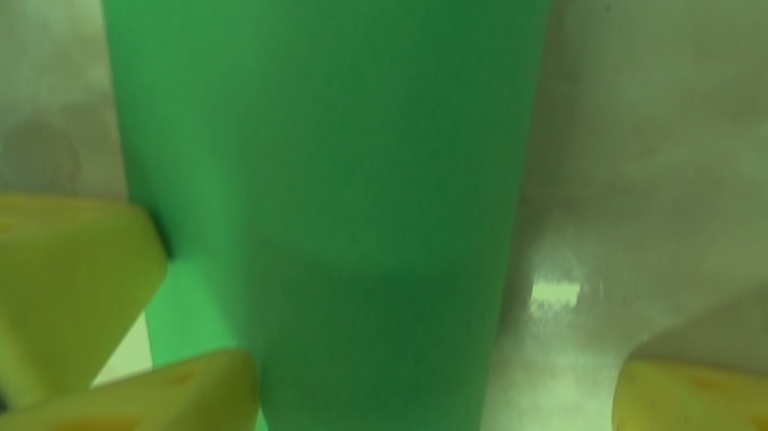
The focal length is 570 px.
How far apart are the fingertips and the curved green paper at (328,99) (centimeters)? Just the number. 4.9
